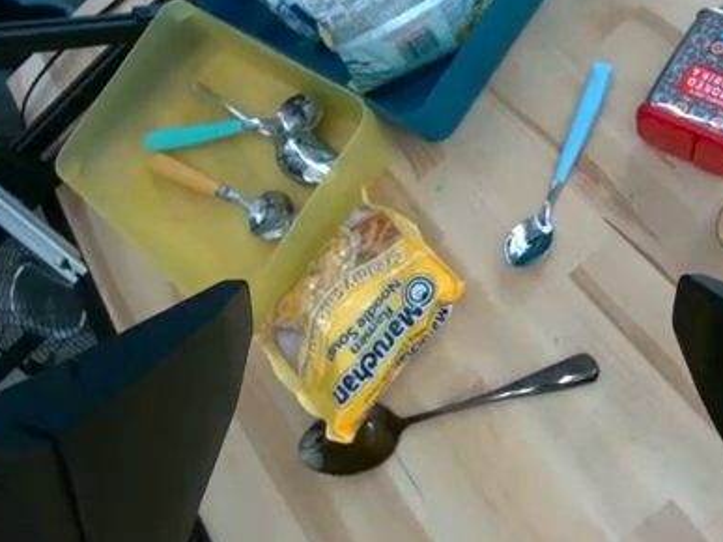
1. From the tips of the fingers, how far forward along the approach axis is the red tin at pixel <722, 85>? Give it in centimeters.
About 26.6 centimeters.
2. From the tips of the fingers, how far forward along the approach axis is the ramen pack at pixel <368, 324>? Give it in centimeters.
About 24.6 centimeters.
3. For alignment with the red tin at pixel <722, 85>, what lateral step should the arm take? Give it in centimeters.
Looks like 16.8 centimeters to the right.
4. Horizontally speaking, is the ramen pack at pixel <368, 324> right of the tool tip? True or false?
false
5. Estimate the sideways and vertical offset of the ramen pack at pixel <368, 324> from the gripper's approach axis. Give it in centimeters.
Go 4.5 centimeters to the left and 15.4 centimeters down.
